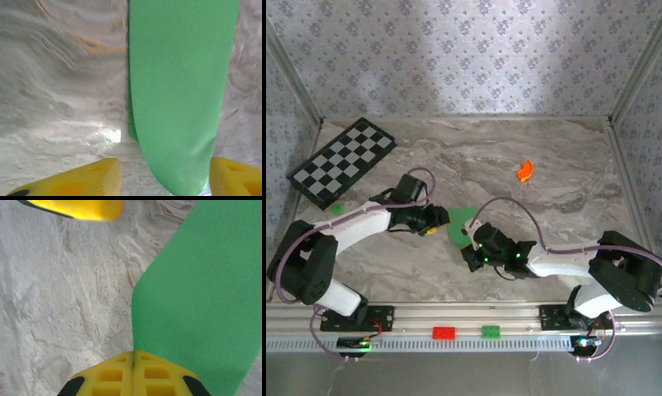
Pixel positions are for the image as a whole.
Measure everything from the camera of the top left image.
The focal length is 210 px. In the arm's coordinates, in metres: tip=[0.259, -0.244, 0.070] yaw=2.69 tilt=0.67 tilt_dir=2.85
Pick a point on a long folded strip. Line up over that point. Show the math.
Long folded strip: at (180, 79)
Spot straight below the gripper: (108, 120)
Error right in the picture ≈ 0.058 m
Error up in the picture ≈ 0.017 m
Picture right, in the arm's axes = (cos(yaw), sin(yaw)) = (cos(2.69), sin(2.69)) = (-0.900, 0.436)
Picture up, in the arm's axes = (-sin(yaw), cos(yaw)) = (-0.436, -0.900)
Move = error right × picture right + error up × picture up = 0.058 × (-0.900, 0.436) + 0.017 × (-0.436, -0.900) = (-0.060, 0.010) m
Target = tip + move = (0.259, -0.244) + (-0.060, 0.010) = (0.199, -0.234) m
Distance to move = √((-0.060)² + 0.010²) = 0.061 m
Lined up to begin with (within 0.02 m)? 0.061 ≥ 0.02, so no
